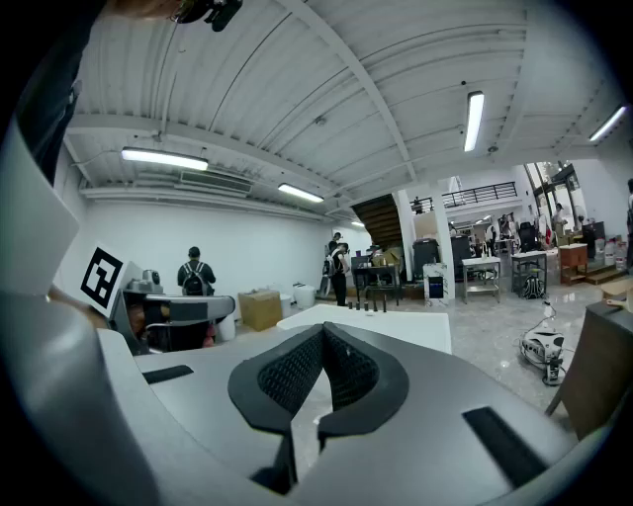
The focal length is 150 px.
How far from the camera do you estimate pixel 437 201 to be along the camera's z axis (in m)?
2.660

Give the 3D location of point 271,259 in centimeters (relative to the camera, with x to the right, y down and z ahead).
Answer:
(-131.8, 20.4, 371.3)

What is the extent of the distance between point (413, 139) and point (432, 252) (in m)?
2.402

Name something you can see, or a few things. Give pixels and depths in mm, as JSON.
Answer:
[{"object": "white table", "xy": [396, 327], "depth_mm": 1054}]

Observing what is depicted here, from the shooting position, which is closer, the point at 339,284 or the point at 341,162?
the point at 341,162

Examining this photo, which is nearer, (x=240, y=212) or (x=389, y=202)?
(x=240, y=212)

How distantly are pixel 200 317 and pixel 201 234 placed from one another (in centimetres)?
337.1

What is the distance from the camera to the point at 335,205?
4504mm

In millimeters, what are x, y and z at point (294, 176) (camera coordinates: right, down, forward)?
(-575, -1516, 2792)

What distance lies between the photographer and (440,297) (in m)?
2.350

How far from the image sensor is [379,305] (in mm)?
3101

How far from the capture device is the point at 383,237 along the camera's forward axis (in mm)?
5202

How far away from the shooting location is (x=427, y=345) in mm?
720

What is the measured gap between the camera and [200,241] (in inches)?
98.02

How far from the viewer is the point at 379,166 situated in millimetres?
2711

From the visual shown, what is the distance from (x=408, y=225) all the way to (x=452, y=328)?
3.149m

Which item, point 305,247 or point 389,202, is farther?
point 305,247

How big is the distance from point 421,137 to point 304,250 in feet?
13.082
